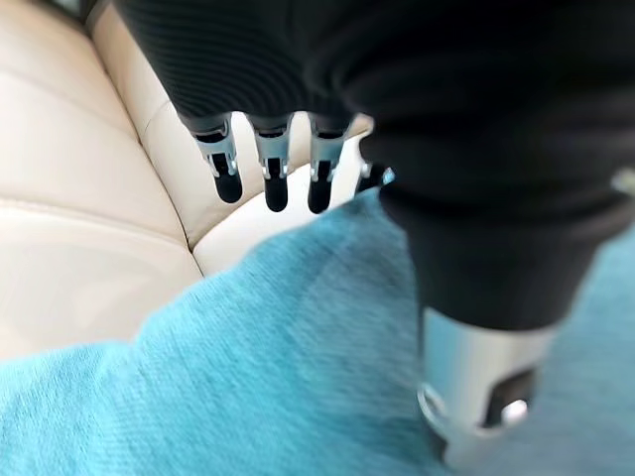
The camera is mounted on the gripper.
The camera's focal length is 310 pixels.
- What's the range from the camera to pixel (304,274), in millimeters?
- Its depth is about 114 mm.
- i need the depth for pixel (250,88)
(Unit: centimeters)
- That's 7.9 cm.
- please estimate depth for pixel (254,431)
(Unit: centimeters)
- The camera is 9.8 cm from pixel (254,431).
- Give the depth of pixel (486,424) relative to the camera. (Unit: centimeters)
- Looks like 7.0 cm.
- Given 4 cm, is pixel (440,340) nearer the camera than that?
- No.
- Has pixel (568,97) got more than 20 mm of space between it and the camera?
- Yes.
